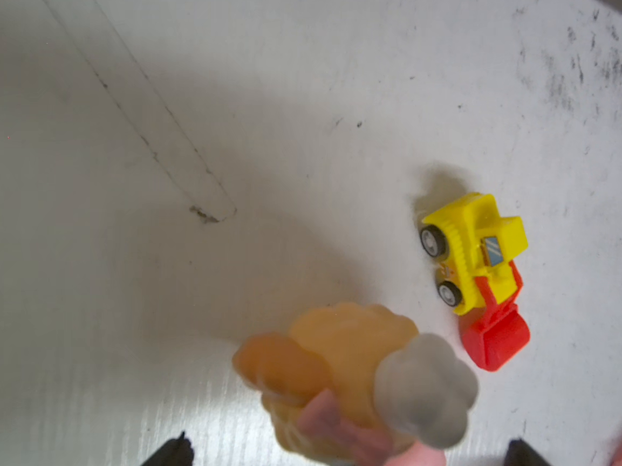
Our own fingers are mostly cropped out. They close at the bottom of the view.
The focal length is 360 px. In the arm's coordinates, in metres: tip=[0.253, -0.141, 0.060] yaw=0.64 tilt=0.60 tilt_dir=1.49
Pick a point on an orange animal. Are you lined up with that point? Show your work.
Orange animal: pixel (335, 369)
Where the gripper would land, going straight down: (296, 390)
Gap right in the picture: about -0.005 m, ignoring height (the point only appears right of the landing spot because of the viewpoint)
Gap up in the picture: about 0.025 m
Picture right, in the arm's axes = (cos(yaw), sin(yaw)) = (cos(0.64), sin(0.64)) = (0.802, 0.597)
Picture up, in the arm's axes = (-sin(yaw), cos(yaw)) = (-0.597, 0.802)
Move = gap right * picture right + gap up * picture up = -0.005 * (0.802, 0.597) + 0.025 * (-0.597, 0.802) = (-0.019, 0.017) m
Target = tip + move = (0.253, -0.141) + (-0.019, 0.017) = (0.234, -0.124) m
Length of the move = sqrt((-0.019)^2 + 0.017^2) = 0.025 m
Lined up (within 0.02 m)? 0.025 >= 0.02, so no
